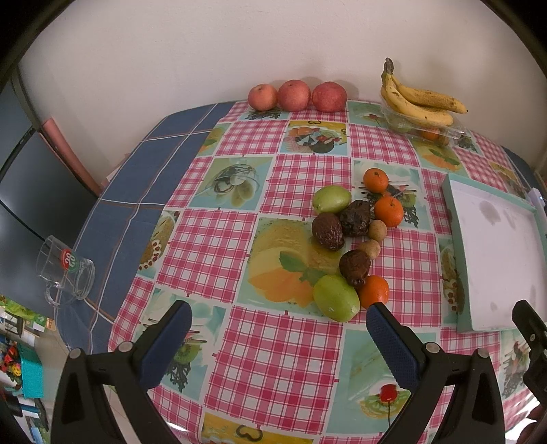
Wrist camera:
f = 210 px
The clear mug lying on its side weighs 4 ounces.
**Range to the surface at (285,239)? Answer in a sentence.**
It's 257 mm away.

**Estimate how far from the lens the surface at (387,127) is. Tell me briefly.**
Approximately 350 mm.

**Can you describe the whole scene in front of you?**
I'm looking down at a table covered with a pink checked cloth that has fruit pictures printed on it. Assorted fruit is grouped in the middle, with three reddish round fruits and some bananas by the wall at the back. A white tray with a pale green rim is on the right, and a clear mug lies on its side on the left.

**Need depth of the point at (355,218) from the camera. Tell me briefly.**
223 mm, roughly.

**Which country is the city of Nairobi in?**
Nairobi is in Kenya.

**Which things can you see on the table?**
Bananas, reddish round fruits, small orange fruits, green fruits, dark wrinkled fruits, small brown items, a clear bowl, a clear mug, a white tray

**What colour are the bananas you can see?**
Yellow

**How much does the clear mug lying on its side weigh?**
4 ounces

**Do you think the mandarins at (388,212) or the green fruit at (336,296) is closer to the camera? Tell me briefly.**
The green fruit, I think.

